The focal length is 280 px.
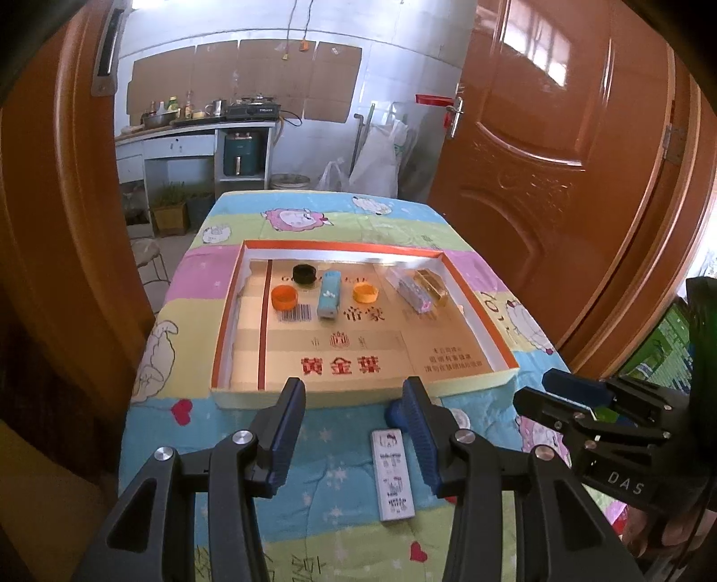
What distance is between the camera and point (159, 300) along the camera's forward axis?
111.4cm

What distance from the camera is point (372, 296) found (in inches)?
12.80

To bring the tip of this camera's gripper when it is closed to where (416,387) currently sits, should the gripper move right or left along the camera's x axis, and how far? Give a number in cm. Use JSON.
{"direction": "right", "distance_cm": 2.5}

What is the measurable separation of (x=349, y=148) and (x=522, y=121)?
1532mm

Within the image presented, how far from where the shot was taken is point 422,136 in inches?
56.26

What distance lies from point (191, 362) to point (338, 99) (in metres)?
2.10

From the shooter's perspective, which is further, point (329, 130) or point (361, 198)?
point (329, 130)

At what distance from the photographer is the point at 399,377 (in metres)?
0.26

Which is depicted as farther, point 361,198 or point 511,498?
point 361,198

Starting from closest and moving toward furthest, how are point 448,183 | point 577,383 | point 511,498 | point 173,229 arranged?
point 577,383
point 511,498
point 448,183
point 173,229

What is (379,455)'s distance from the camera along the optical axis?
19.4 cm

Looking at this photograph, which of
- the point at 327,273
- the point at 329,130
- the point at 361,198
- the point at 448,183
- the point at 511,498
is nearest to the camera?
the point at 511,498

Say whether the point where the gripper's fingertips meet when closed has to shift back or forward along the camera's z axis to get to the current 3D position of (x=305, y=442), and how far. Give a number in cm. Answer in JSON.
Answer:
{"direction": "forward", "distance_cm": 6.9}

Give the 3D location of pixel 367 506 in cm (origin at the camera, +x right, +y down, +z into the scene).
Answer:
(0.8, 14.5, 17.0)

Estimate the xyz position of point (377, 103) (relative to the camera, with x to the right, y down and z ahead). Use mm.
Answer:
(164, -1608, 1657)

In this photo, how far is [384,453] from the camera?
0.641 feet

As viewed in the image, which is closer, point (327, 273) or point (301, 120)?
point (327, 273)

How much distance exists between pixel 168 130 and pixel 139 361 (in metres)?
1.60

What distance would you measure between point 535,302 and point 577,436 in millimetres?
669

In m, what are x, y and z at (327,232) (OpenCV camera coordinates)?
(-0.050, -0.140, 0.463)

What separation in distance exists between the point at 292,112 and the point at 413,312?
1963 mm

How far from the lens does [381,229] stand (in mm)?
505

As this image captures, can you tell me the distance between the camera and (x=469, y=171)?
83.8 cm

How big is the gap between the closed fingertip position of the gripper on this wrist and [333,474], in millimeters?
106

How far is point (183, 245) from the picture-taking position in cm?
147.3

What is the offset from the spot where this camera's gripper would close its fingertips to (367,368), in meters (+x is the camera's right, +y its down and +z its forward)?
(0.011, 0.019, 0.134)

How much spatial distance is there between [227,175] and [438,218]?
56.80 inches
